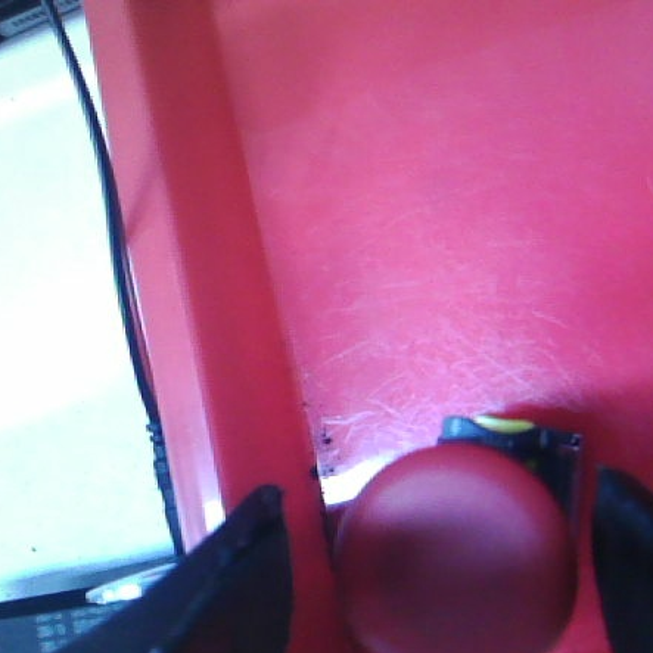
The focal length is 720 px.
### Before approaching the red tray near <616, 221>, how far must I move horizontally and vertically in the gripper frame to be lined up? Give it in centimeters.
Right: 4.4 centimeters, then up: 3.3 centimeters.

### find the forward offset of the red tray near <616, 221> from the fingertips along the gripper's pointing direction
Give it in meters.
0.088 meters.

